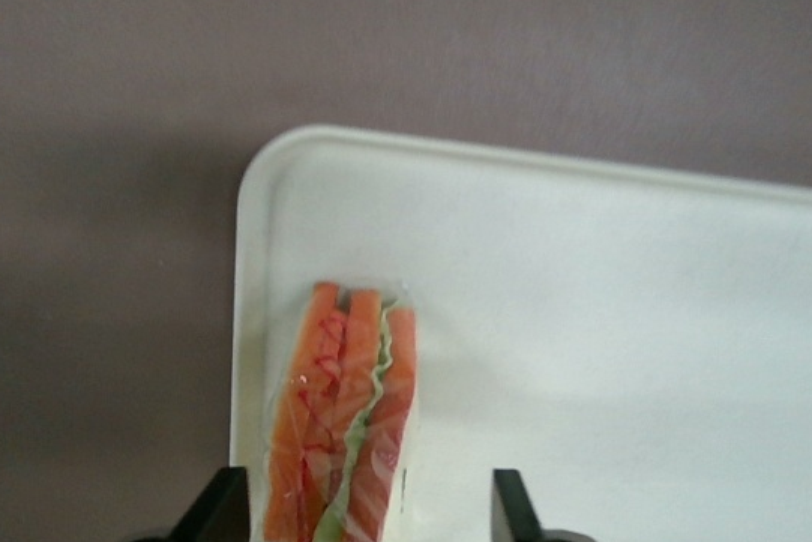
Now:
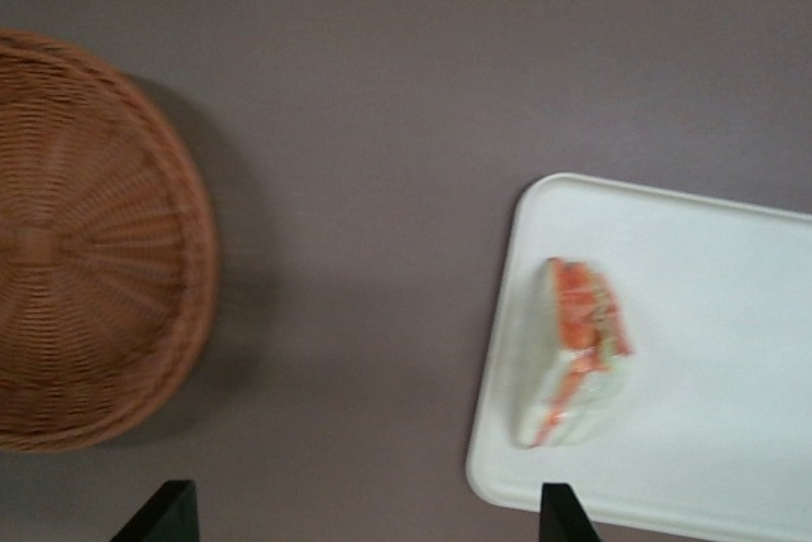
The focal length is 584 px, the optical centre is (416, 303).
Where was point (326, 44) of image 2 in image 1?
out of view
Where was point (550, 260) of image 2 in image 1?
[320, 285]
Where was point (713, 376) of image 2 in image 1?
[624, 455]
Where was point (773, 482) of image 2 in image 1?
out of view
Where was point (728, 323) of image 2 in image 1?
[647, 372]
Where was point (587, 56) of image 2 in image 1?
out of view
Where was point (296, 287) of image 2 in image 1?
out of view
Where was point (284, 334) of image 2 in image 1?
out of view
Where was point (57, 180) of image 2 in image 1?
out of view
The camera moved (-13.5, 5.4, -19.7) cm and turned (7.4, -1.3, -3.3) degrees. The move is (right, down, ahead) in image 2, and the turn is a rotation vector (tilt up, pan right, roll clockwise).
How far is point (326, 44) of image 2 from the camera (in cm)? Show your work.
In image 1: out of view, so can't triangulate
Depth ≈ 42.4 cm
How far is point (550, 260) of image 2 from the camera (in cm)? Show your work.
In image 1: (320, 285)
Lens distortion: small
Without the rotation = (320, 285) rotated by (-7.4, 1.3, 3.3) degrees = (332, 355)
Shift in x = 332 − 550 = -218 px
Pixels from centre = 332 − 416 = -84 px
Depth = (focal length × move right − pixels from centre × move ahead) / shift = (584 × (-13.5) − (-84) × (-19.7)) / (-218) = (-7884 − 1654.8) / (-218) = -9538.8 / (-218) = 43.8 cm
